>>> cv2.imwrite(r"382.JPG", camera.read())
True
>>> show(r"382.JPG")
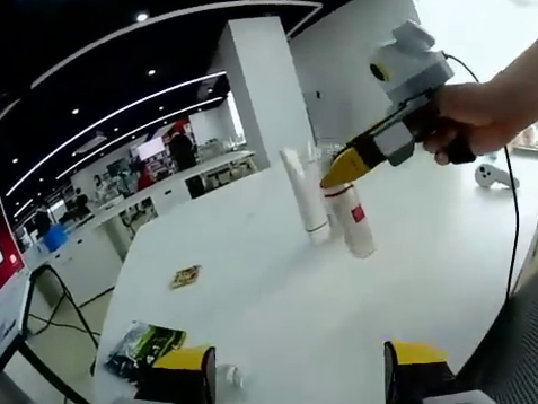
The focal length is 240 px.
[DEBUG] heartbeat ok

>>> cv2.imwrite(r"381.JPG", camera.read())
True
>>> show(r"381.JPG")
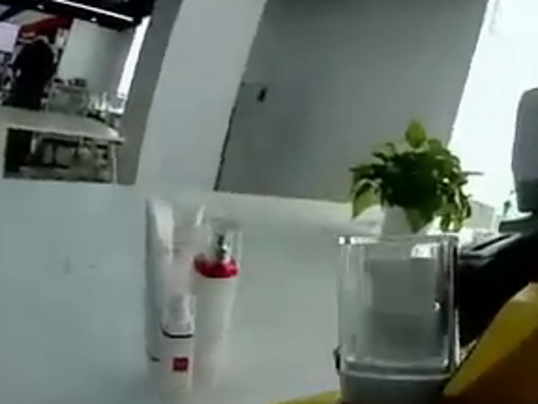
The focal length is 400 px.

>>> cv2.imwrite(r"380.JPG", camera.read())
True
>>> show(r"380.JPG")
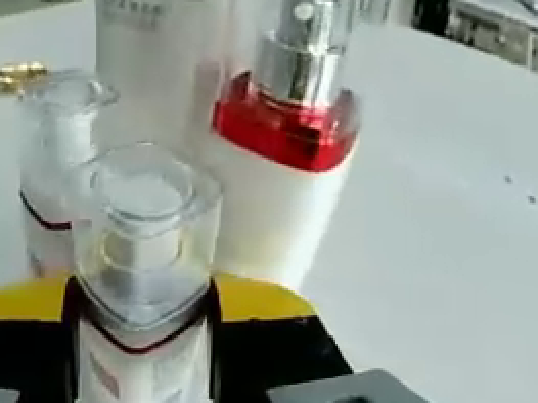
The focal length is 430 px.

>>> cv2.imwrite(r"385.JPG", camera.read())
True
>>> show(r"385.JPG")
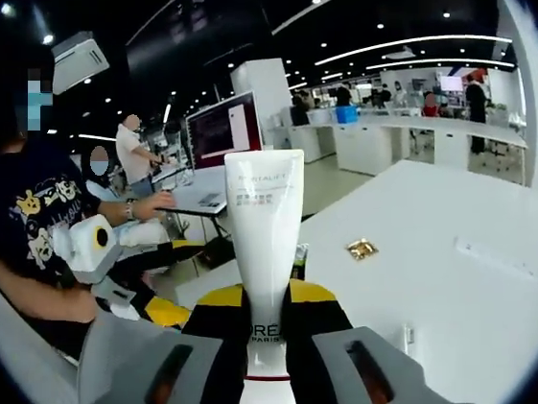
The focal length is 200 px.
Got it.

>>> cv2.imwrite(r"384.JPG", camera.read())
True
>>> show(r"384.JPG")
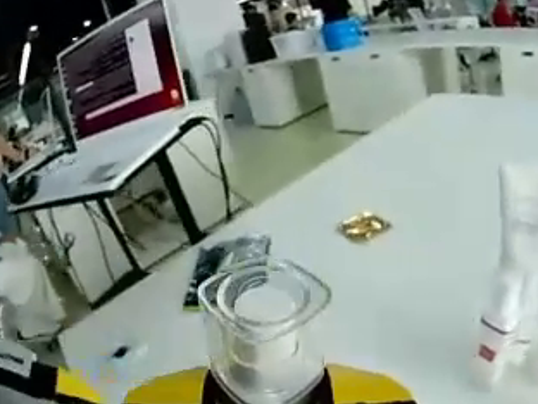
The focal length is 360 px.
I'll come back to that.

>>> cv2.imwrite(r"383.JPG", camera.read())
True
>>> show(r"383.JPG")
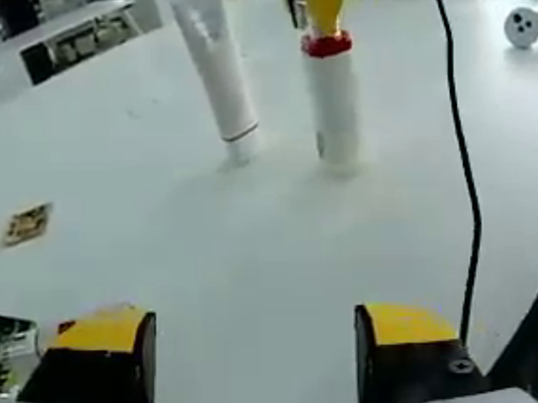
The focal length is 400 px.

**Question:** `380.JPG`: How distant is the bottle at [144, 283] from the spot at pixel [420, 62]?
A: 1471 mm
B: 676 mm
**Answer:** B

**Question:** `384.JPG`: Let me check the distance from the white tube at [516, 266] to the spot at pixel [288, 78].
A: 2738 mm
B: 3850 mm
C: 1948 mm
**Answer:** B

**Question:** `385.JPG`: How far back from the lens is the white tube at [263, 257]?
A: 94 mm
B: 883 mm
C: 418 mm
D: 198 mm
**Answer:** A

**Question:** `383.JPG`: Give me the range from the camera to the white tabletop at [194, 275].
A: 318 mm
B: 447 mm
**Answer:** A

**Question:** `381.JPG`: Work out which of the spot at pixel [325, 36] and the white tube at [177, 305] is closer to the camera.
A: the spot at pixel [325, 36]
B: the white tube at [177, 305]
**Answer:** B

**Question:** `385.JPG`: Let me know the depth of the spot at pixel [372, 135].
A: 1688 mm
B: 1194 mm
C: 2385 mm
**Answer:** C

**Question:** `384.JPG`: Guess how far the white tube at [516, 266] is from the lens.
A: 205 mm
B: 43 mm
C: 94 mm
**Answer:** A

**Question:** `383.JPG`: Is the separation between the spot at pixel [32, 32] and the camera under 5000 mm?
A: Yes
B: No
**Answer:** A

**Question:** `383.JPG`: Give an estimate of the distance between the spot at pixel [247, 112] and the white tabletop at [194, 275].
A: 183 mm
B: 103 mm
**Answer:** A

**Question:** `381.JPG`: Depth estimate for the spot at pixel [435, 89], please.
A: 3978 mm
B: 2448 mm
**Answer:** B

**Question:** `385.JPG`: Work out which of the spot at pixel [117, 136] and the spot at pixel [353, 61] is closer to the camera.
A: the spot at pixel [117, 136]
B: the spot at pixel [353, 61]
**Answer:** A

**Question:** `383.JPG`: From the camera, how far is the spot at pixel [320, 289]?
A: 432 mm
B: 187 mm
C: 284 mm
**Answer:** C

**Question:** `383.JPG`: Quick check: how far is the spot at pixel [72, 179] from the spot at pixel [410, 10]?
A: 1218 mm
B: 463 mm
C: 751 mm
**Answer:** C

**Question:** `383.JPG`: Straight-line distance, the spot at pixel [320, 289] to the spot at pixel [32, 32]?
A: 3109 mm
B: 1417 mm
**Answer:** A

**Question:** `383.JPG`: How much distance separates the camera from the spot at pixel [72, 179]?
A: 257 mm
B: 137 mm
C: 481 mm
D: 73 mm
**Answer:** C

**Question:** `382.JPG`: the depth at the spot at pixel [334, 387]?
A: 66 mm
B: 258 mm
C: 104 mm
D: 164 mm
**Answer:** D

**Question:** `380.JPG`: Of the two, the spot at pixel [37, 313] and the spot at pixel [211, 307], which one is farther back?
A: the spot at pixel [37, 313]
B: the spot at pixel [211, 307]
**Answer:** B

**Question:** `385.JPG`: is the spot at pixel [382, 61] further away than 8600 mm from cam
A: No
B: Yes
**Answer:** A

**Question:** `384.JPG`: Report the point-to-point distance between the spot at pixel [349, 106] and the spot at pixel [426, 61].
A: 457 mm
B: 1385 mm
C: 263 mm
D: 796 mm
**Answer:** D

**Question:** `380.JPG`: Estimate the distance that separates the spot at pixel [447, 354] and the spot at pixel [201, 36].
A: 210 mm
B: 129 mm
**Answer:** A

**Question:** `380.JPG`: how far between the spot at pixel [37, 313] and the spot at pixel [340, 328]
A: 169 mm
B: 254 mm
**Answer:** A

